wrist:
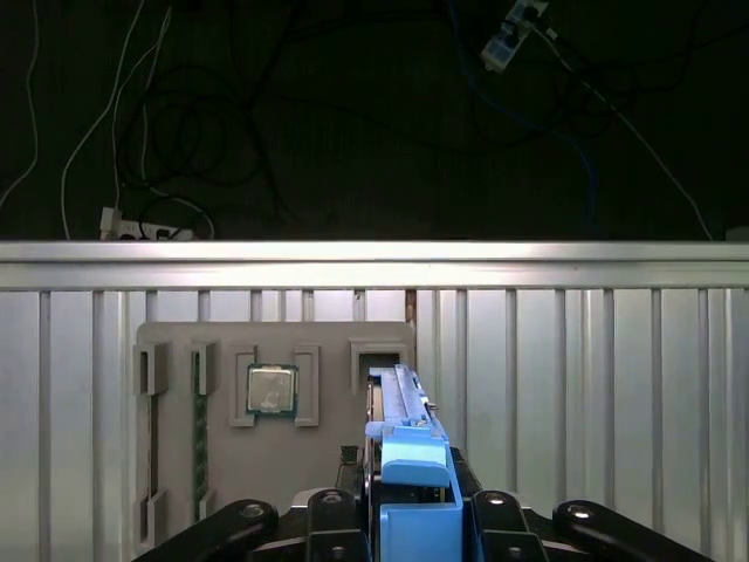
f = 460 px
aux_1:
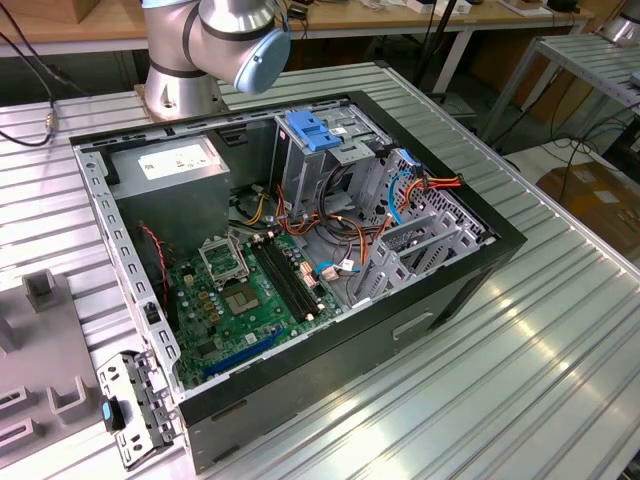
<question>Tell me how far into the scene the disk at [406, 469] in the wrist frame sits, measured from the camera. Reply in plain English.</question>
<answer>About 0.120 m from the camera.</answer>
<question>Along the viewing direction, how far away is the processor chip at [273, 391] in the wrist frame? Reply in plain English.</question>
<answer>Roughly 0.335 m.</answer>
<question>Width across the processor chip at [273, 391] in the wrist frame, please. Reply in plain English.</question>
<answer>My estimate is 0.035 m.</answer>
